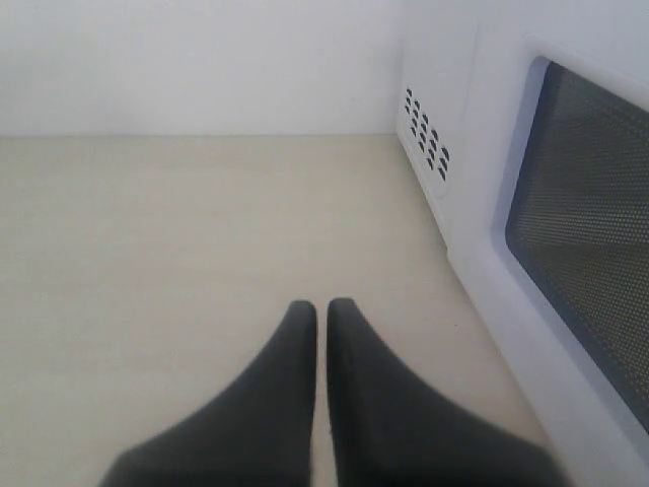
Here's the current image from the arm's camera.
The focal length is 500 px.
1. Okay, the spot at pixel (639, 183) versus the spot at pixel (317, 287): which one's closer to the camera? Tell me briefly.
Looks like the spot at pixel (639, 183).
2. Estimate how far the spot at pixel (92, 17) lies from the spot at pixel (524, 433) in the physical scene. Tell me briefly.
Approximately 0.580 m.
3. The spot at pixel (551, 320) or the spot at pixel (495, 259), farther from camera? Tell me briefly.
The spot at pixel (495, 259), it's more distant.
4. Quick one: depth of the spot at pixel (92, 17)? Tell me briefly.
About 0.564 m from the camera.
